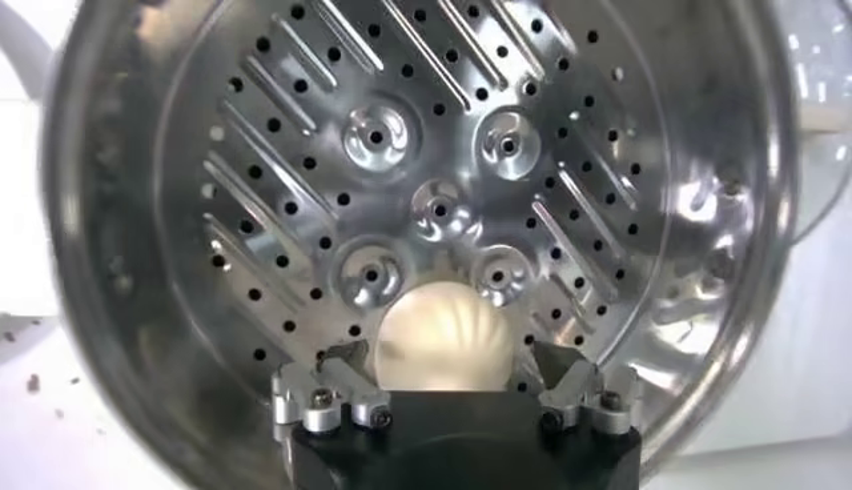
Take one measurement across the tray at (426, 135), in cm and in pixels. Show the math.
Physical size: about 31.7 cm
Edges: (55, 244), (790, 244)
Size in pixels = 790 - 55 = 735 px
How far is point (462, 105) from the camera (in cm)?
24.1
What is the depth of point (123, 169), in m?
0.186
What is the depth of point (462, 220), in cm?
25.2
